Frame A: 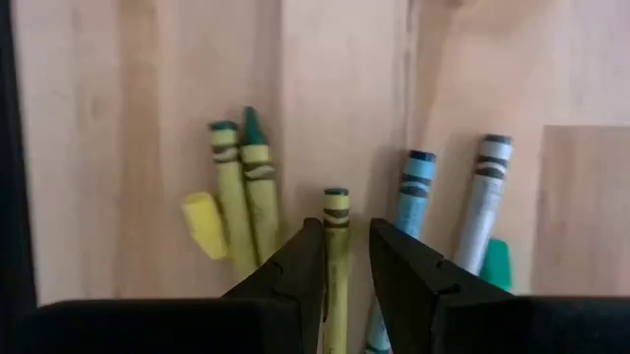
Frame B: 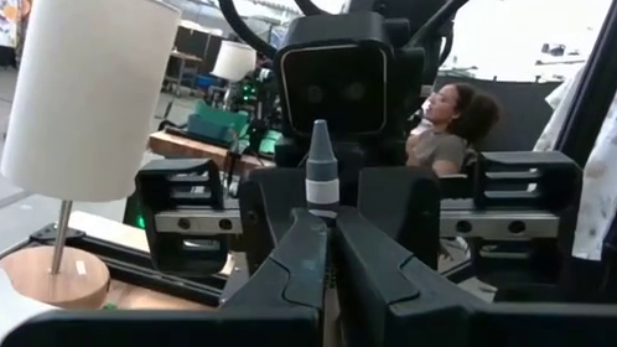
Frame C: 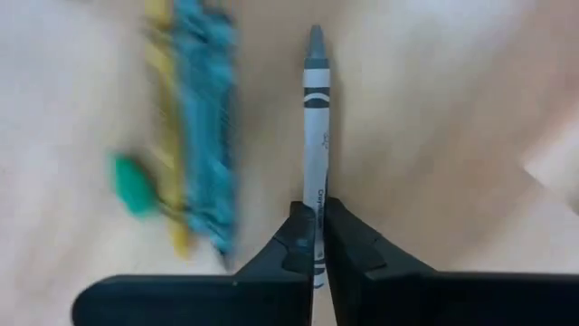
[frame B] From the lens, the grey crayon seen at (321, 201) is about 105 mm away.
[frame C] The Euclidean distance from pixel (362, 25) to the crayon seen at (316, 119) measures 31 mm.
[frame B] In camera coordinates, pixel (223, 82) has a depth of 2481 mm.
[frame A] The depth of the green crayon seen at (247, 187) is 107 mm.
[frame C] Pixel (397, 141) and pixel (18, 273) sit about 160 mm from each other.
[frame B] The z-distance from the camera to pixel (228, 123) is 1876 mm.
